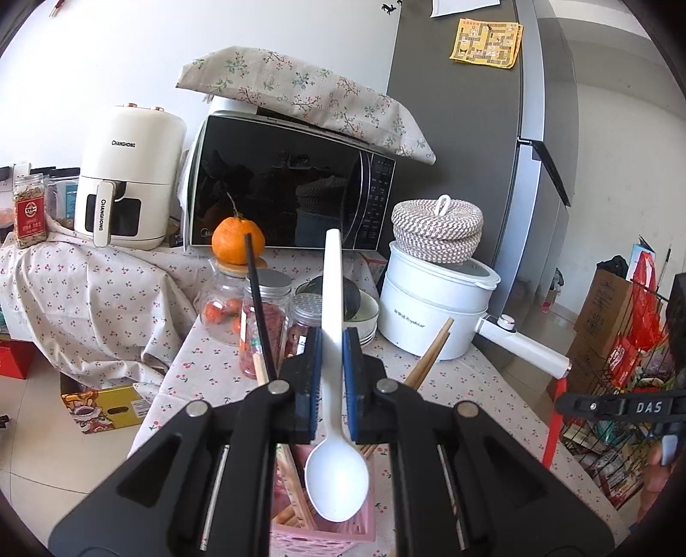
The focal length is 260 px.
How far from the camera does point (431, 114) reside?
68.5 cm

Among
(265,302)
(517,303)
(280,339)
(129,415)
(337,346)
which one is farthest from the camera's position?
(517,303)

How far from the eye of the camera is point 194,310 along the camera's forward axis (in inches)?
19.47

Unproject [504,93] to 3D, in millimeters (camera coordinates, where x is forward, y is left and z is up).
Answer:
(470, -463, 469)

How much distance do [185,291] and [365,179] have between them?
1.513 ft

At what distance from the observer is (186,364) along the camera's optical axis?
0.318m

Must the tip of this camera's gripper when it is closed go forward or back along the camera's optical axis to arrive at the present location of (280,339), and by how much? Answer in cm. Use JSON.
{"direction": "forward", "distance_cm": 20.0}

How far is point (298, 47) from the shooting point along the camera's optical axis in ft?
2.092

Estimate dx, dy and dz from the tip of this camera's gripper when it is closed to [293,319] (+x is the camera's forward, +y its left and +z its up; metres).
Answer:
(0.196, 0.048, -0.028)

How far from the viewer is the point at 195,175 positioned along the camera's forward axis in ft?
1.301

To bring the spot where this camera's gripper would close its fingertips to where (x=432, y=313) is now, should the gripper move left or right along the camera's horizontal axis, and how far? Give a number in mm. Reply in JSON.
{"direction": "right", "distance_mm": 171}

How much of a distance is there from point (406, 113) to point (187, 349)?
67.4 centimetres

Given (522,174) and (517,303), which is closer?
(522,174)

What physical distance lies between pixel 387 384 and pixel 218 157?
17.93 inches

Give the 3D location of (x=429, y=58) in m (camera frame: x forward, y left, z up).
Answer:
(0.644, -0.338, 0.727)

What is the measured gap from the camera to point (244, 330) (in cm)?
31.6

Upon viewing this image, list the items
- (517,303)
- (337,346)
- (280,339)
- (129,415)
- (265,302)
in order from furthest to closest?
(517,303) → (129,415) → (280,339) → (265,302) → (337,346)

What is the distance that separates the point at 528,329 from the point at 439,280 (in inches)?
38.23

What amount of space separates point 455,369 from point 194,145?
2.102 ft

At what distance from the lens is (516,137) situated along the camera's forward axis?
47.6 centimetres

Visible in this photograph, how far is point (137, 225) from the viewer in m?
0.413

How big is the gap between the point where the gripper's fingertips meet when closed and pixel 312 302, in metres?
0.216

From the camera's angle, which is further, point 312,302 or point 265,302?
point 312,302

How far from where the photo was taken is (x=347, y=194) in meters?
0.578

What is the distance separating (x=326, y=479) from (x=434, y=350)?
0.108 m

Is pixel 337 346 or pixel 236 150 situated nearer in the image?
pixel 337 346

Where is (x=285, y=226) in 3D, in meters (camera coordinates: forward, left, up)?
(0.534, 0.094, 0.088)
